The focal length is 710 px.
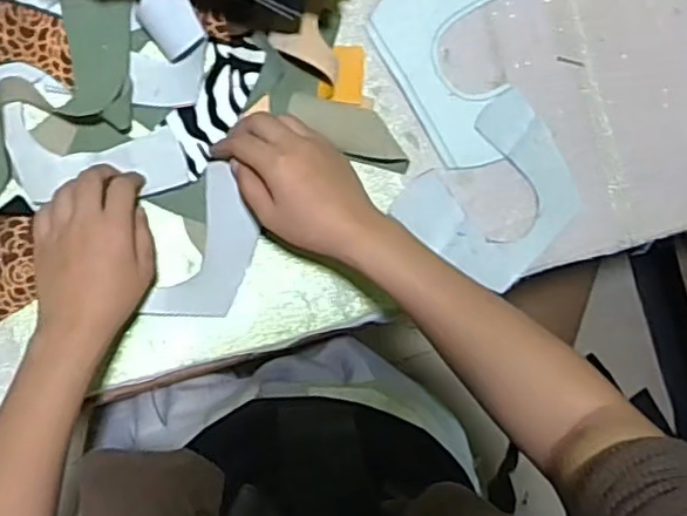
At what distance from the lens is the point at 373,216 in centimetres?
48.8

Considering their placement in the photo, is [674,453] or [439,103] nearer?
[674,453]

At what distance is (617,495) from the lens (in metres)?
0.35

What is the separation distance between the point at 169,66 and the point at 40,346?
241mm

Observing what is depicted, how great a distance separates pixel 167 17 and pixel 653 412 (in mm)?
1246

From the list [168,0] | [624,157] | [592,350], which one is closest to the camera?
[168,0]

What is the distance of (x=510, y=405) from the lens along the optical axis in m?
0.44

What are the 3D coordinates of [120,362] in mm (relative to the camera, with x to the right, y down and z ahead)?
(-174, 82, 549)

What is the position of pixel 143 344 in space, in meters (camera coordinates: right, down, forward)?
(-0.156, 0.067, 0.549)

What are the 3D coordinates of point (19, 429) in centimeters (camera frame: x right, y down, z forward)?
(-19.1, 10.1, 41.3)

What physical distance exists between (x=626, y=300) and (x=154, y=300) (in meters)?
1.11

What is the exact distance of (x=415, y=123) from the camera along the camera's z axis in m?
0.59

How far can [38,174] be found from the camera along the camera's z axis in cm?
52.1

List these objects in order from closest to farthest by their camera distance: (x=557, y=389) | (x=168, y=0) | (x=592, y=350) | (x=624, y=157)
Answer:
(x=557, y=389) → (x=168, y=0) → (x=624, y=157) → (x=592, y=350)

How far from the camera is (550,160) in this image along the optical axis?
2.012 ft

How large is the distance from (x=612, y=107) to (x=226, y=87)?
340 millimetres

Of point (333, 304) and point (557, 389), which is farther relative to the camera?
point (333, 304)

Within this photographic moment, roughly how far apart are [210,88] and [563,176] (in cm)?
31.0

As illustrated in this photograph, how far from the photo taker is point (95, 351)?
453 millimetres

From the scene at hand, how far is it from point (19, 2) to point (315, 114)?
9.52 inches

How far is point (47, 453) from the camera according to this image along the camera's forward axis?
416 mm

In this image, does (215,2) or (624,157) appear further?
(624,157)

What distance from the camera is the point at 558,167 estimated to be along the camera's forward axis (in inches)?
24.23
